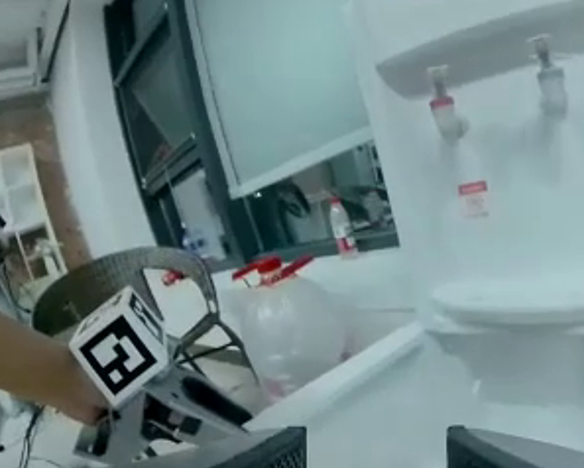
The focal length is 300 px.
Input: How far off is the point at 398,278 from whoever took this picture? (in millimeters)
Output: 797 mm
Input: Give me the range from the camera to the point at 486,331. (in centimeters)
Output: 30 cm
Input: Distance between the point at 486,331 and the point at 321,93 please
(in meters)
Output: 1.05 m
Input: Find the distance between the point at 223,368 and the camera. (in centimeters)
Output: 132 cm
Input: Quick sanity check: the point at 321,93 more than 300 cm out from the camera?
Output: no
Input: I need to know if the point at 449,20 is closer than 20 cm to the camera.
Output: no
